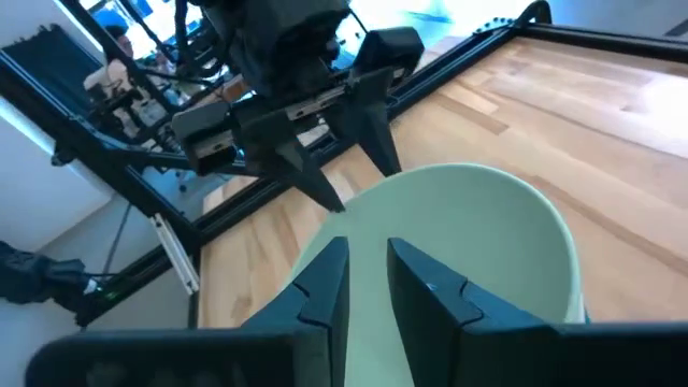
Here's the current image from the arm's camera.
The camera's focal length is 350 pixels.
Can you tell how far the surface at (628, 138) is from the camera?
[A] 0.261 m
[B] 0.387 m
[B]
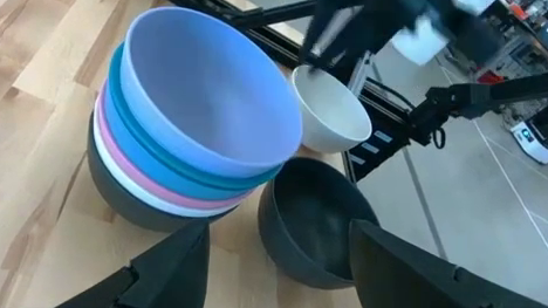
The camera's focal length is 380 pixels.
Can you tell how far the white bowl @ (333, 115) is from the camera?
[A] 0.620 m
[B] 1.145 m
[A]
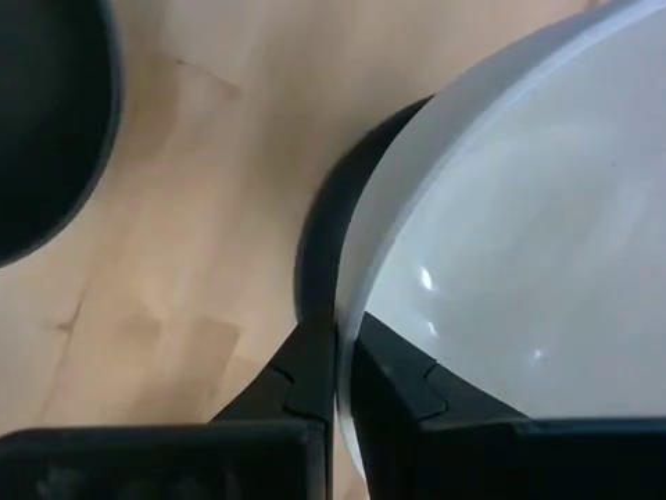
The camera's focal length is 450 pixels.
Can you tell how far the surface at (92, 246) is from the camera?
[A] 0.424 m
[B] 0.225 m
[B]
